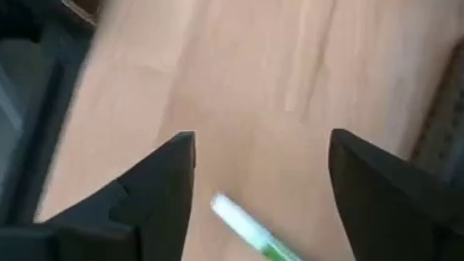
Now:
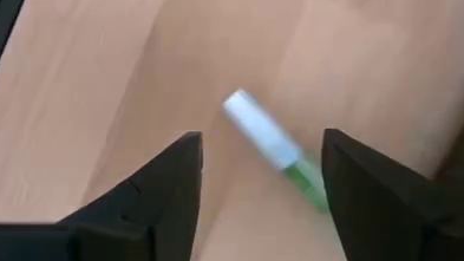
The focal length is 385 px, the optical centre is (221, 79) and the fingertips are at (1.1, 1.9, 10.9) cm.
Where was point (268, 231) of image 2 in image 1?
out of view
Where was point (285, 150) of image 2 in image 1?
[259, 235]
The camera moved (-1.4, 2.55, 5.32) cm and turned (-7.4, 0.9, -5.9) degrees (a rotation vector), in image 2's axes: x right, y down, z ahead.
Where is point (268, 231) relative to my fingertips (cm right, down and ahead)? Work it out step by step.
In image 1: out of view, so can't triangulate
Depth by eye ≈ 13.9 cm
Right of the camera = (x - centre x) * depth / focal length = (268 - 221) * 13.9 / 385 = 1.7 cm
Down from the camera = (y - centre y) * depth / focal length = (231 - 79) * 13.9 / 385 = 5.5 cm
From the fingertips = (right, down, depth) - fingertips = (1.7, 5.5, 13.9) - (1.1, 1.9, 10.9) = (0.6, 3.6, 3.0) cm
Would the fingertips close on that exact spot? no
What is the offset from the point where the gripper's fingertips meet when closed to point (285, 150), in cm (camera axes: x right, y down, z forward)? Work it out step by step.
In image 1: (259, 235)
Lens distortion: small
Without the rotation = (259, 235) rotated by (7.4, -0.9, 5.9) degrees = (238, 182)
Parallax in x = 238 - 285 = -47 px
Pixels from centre = 238 - 221 = 17 px
Depth = (focal length * move right - pixels from centre * move ahead) / parallax = (385 * (-1.4) - 17 * 5.32) / (-47) = (-539 - 90.44) / (-47) = -629.44 / (-47) = 13.4 cm
Right of the camera = (x - centre x) * depth / focal length = (285 - 221) * 13.4 / 385 = 2.2 cm
Down from the camera = (y - centre y) * depth / focal length = (150 - 79) * 13.4 / 385 = 2.5 cm
From the fingertips = (right, down, depth) - fingertips = (2.2, 2.5, 13.4) - (1.1, 1.9, 10.9) = (1.1, 0.6, 2.5) cm
Would the fingertips close on that exact spot? no
